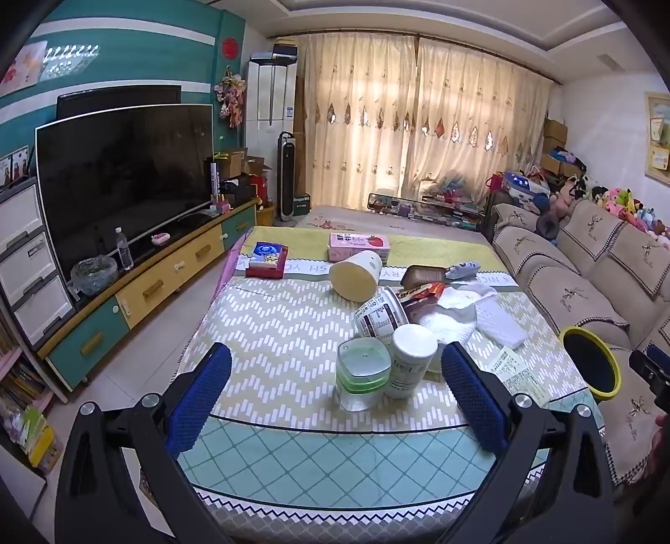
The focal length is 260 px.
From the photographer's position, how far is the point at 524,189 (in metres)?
1.826

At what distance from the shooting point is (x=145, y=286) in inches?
45.69

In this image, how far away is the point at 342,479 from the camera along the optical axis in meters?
0.185

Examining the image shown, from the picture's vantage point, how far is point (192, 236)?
4.895ft

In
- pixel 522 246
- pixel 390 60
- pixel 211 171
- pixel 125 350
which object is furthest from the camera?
pixel 390 60

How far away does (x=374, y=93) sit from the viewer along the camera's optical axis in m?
2.306

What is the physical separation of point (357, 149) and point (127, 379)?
296.3 centimetres

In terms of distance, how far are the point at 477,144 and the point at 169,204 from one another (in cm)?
305.8

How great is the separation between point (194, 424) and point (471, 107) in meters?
3.194

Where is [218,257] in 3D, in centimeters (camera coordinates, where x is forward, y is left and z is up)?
(191.6, 91.3, 15.1)

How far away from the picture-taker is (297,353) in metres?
0.318

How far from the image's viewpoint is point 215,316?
35.2 centimetres

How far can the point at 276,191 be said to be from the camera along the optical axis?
2531 millimetres

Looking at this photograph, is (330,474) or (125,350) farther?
(125,350)

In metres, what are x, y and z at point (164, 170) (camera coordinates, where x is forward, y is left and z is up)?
(1.385, 1.158, 0.733)

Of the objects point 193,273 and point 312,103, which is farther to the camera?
point 312,103

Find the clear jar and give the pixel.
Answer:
(362, 372)

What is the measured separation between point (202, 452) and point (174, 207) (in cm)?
186.2
